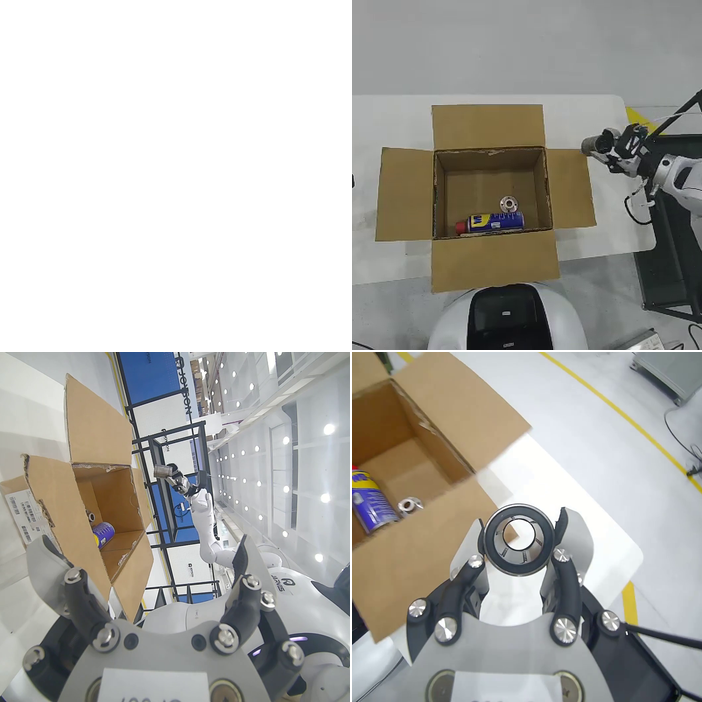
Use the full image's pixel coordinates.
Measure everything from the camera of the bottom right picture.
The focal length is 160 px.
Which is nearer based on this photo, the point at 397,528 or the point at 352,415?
the point at 397,528

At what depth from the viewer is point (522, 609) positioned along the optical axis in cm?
35.5

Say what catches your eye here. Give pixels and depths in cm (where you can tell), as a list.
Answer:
- can (368, 500): 27.5 cm
- hollow metal cylinder (519, 539)

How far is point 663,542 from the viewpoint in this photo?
1.347 m

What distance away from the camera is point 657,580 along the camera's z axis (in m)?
1.235

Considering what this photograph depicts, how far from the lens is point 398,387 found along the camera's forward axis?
26.3 centimetres

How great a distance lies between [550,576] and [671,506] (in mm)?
1963

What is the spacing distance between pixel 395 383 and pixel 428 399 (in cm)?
10.8

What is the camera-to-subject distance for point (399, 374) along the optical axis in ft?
0.858

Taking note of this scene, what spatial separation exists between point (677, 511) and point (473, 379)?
6.476 ft

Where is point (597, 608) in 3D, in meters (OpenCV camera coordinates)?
(0.035, 0.040, 0.079)

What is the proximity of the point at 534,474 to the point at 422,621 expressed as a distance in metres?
0.448

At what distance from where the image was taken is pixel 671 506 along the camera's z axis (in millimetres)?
1485

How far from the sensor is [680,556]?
1351mm

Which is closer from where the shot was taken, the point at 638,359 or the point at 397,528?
the point at 397,528

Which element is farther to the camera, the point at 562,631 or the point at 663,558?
the point at 663,558

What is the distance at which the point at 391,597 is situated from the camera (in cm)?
17.8

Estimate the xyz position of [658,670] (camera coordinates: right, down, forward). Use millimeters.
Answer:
(494, 537, 563)
